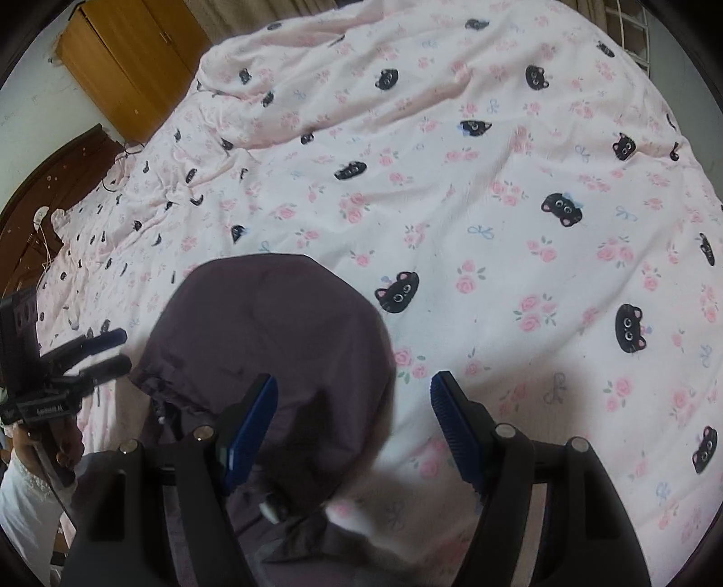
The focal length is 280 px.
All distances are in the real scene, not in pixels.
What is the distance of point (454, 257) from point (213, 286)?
16.9cm

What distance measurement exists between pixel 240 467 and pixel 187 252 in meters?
0.315

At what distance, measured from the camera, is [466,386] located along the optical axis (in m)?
0.134

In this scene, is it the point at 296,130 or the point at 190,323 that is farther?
the point at 296,130

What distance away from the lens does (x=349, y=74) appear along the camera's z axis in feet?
0.834

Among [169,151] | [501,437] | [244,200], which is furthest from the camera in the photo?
[169,151]

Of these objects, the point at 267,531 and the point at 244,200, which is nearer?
the point at 267,531

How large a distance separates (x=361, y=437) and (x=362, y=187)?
19.1cm

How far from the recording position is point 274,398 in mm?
104

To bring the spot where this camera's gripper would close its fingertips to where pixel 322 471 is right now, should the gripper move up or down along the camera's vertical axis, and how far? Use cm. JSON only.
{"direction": "down", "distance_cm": 4.6}

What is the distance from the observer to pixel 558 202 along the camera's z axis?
15.4 cm

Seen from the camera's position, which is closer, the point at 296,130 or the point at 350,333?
the point at 350,333

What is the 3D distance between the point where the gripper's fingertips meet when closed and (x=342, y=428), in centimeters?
2.5

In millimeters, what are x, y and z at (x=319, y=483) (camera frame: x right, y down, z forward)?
(-17, 90, 117)

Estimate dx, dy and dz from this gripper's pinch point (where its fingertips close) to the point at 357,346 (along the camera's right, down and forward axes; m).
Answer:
(0.001, -0.015, 0.011)

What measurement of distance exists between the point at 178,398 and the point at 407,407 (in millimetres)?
156

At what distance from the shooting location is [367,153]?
0.254 metres

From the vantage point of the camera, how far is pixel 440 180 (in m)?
0.194

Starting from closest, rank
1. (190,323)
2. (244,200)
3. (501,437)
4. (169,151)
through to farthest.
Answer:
1. (501,437)
2. (190,323)
3. (244,200)
4. (169,151)

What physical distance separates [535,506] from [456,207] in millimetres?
197

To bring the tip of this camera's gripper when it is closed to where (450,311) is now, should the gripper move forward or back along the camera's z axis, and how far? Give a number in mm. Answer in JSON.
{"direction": "forward", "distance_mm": 27}

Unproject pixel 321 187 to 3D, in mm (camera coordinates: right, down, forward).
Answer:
(-29, -108, 239)

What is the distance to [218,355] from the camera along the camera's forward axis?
0.164 metres

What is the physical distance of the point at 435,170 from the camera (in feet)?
0.657

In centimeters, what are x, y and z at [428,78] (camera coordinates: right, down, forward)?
(7.9, -24.0, 21.5)

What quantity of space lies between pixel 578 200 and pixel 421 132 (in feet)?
0.514

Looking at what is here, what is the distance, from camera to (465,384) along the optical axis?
135 mm
